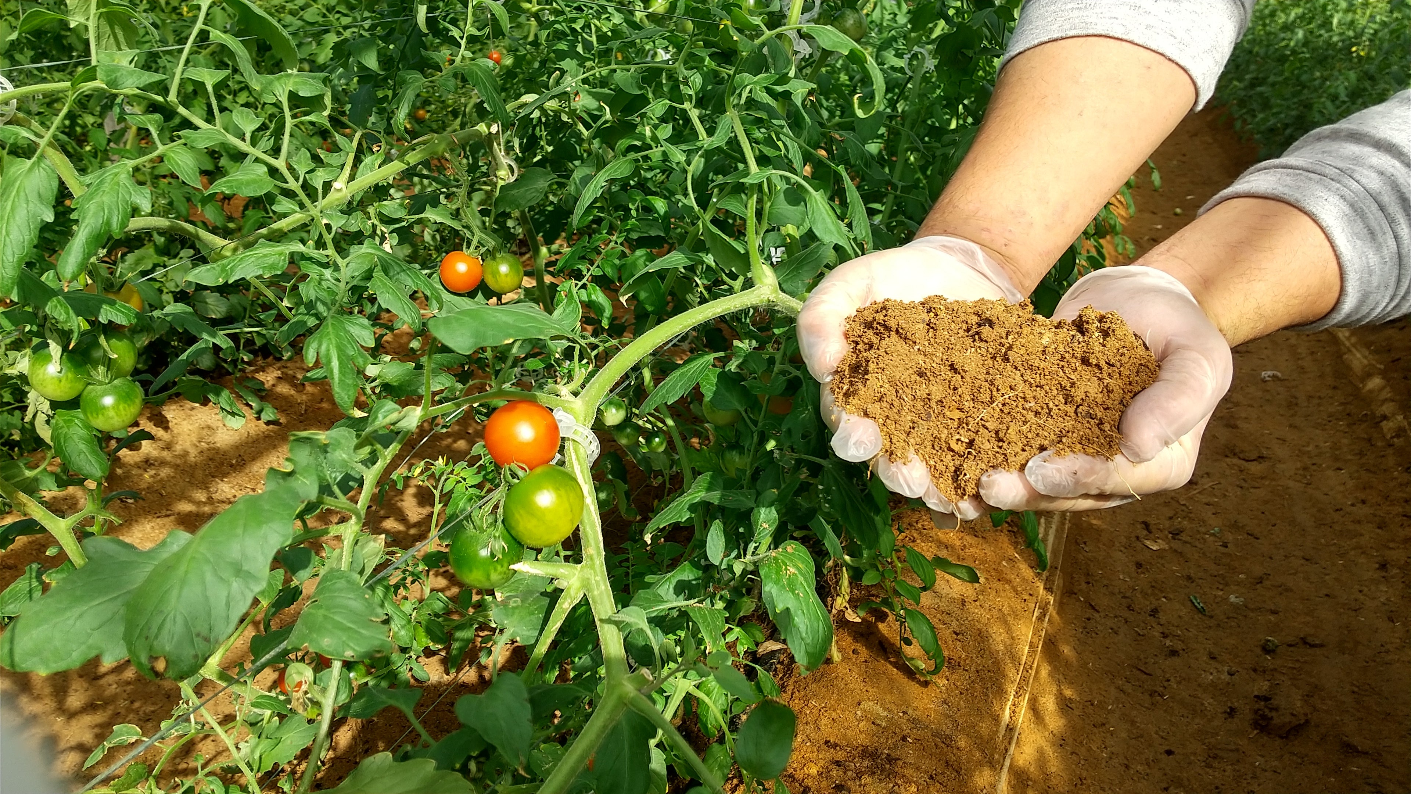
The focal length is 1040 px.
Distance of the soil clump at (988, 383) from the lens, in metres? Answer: Estimated at 0.57 m.
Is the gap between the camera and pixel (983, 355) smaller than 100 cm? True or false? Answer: True.
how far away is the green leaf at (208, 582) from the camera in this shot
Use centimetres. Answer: Somewhere near 37 cm.
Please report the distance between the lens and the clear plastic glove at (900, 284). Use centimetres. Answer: 63 cm or so.
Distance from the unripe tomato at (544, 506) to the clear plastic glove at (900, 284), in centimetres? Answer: They're about 28 cm apart.
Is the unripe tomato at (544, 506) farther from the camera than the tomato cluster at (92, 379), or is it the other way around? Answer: The tomato cluster, by depth.
